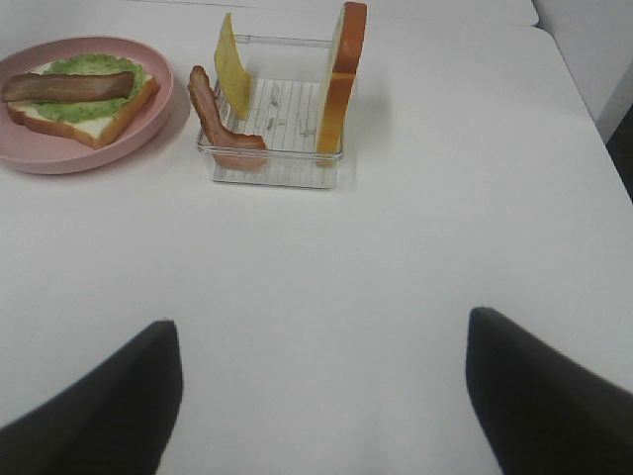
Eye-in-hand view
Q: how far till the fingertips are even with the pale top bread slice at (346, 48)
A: About 13.0 inches
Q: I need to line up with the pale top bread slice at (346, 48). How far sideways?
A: Right by 1.3 inches
